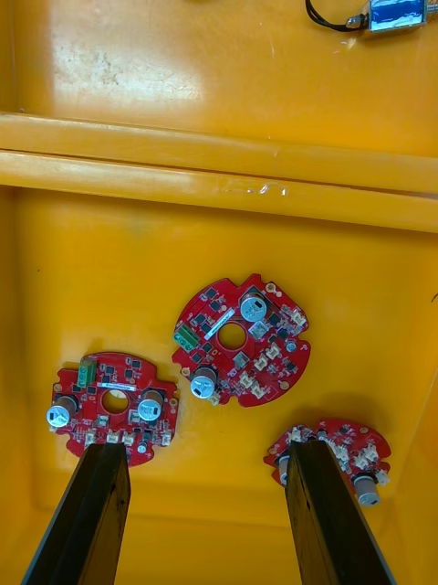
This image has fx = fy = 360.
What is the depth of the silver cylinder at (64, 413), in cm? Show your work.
Actual size ≈ 1.6 cm
Opposite edges: (53, 404), (71, 419)
Size in pixels = sqrt((71 - 53)^2 + (419 - 404)^2) = 23 px
Distance = focal length * actual size / size in pixels = 360 * 1.6 / 23 = 25.0 cm
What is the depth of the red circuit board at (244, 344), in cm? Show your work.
Actual size ≈ 9.1 cm
Opposite edges: (195, 295), (288, 388)
Size in pixels = sqrt((288 - 195)^2 + (388 - 295)^2) = 132 px
Distance = focal length * actual size / size in pixels = 360 * 9.1 / 132 = 24.8 cm
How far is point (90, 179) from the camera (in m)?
0.162
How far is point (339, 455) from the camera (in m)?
0.266
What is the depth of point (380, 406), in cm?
26.9
